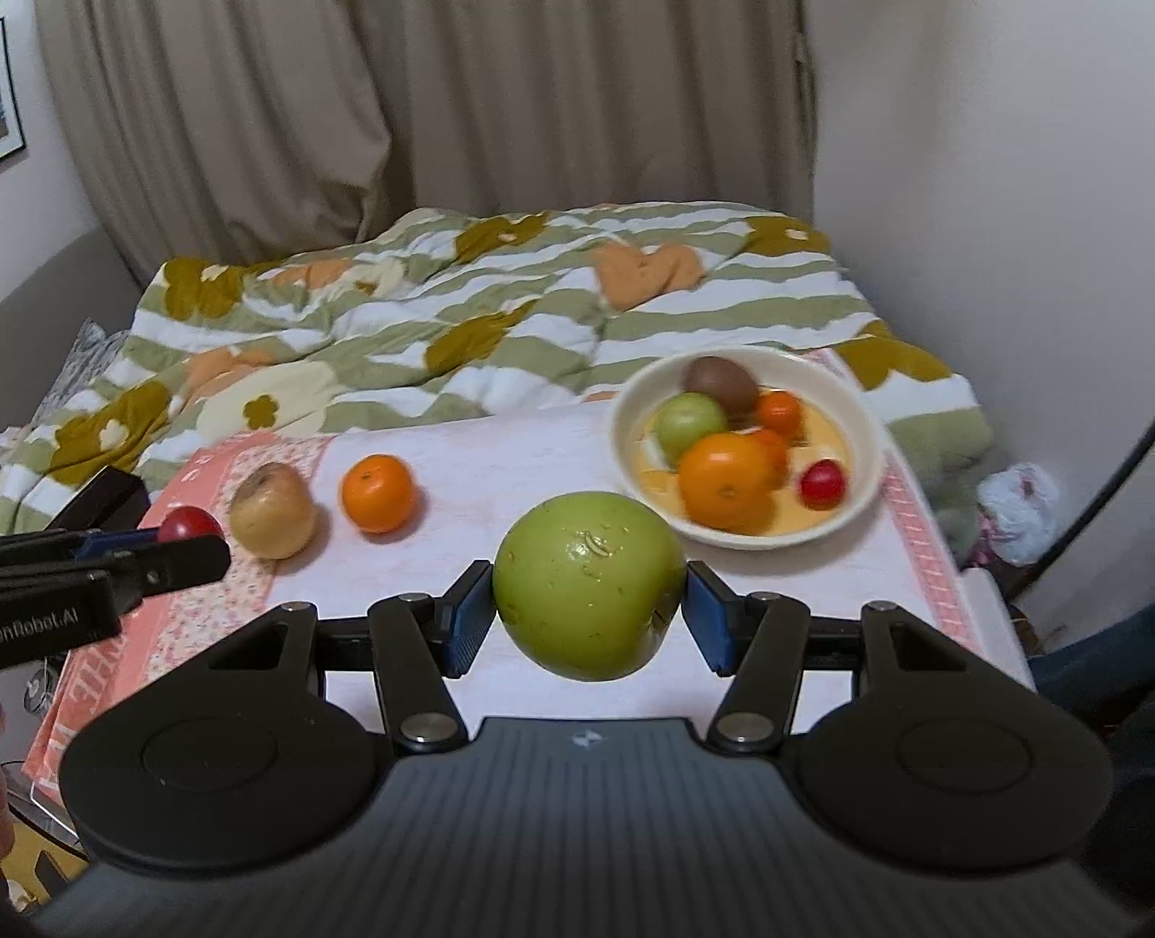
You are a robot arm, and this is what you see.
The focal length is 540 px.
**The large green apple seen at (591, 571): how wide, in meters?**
0.046 meters wide.

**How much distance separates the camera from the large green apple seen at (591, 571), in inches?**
I'd say 4.7 inches.

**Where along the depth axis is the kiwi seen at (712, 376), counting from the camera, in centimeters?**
Maybe 39.2 centimeters.

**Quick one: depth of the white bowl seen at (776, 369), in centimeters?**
It's 42.2 centimeters away.

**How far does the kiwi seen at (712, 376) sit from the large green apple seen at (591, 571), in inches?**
approx 11.8 inches

